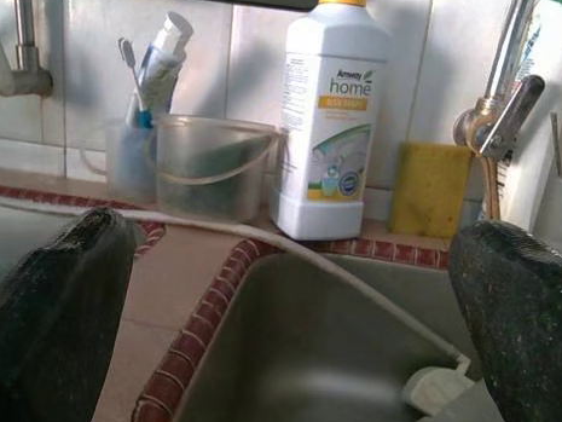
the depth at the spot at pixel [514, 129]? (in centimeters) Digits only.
41.1
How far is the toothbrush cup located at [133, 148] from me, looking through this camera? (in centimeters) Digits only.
47.8
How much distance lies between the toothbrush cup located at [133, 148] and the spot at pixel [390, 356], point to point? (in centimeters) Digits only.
32.3
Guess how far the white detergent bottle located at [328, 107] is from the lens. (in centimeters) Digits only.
41.1
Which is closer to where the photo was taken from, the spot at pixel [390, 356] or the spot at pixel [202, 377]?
spot at pixel [202, 377]
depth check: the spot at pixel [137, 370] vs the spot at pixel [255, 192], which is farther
spot at pixel [255, 192]
